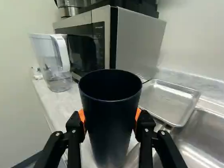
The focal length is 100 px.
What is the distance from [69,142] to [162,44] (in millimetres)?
658

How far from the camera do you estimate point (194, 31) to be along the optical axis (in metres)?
0.47

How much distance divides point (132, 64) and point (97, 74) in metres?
0.29

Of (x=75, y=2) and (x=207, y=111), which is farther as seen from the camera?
(x=75, y=2)

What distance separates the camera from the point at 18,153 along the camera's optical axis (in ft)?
2.73

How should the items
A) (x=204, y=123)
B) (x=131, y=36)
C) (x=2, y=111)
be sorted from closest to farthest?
(x=131, y=36)
(x=204, y=123)
(x=2, y=111)

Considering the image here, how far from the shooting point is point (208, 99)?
440 mm

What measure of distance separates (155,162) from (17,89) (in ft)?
3.12

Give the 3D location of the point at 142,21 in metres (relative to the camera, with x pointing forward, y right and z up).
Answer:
(0.362, 0.111, 0.224)

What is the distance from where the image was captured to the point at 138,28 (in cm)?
35.6

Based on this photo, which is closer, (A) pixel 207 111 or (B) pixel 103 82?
(B) pixel 103 82

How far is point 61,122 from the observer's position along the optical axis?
1.048ft

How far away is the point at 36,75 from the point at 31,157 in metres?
0.92

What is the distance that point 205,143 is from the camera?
1.265 feet

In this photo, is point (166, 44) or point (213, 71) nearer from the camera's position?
point (213, 71)

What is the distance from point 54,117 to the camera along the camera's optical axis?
0.34 meters

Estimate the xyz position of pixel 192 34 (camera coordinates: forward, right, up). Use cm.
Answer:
(47.6, 38.6, 23.4)

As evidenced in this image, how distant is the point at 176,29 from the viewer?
517 mm

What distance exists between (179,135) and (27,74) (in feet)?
3.38

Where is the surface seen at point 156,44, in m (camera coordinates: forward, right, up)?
(0.500, 0.226, 0.194)

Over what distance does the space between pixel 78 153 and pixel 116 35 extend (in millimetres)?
297

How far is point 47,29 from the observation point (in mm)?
703

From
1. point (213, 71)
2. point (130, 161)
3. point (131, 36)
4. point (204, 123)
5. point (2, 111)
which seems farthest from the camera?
point (2, 111)
